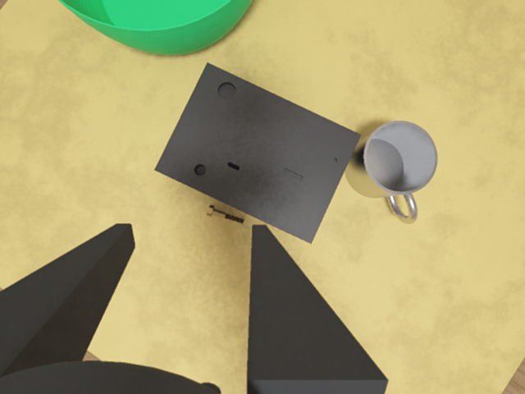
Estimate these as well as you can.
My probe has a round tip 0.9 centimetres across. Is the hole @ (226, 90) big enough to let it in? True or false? true
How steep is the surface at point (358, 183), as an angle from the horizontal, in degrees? 90 deg
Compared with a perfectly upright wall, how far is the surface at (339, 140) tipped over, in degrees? 90 deg
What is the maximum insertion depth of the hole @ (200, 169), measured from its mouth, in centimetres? 1.8 centimetres
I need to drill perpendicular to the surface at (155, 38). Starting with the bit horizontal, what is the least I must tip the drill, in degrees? 5 deg
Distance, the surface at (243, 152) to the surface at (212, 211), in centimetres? 9.3 centimetres
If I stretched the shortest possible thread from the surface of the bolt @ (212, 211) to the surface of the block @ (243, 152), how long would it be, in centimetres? 0.7 centimetres
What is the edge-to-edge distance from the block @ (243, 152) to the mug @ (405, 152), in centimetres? 0.6 centimetres
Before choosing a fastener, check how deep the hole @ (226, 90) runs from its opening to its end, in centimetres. 0.8 centimetres
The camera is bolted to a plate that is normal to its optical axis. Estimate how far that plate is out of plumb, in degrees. 87 deg
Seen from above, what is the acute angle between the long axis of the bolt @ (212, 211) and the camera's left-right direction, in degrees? 18 deg
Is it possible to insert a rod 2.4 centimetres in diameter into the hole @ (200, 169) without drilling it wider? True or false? false
